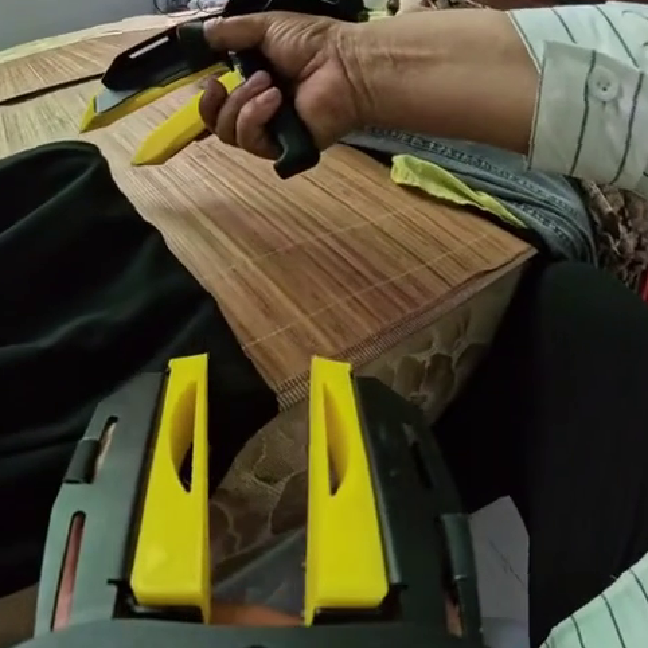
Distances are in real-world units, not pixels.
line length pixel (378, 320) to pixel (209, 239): 7 in
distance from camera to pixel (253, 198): 16 in
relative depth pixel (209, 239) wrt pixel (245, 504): 4 in
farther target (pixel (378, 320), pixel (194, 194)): Pixel (194, 194)
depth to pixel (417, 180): 19 in
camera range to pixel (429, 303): 14 in
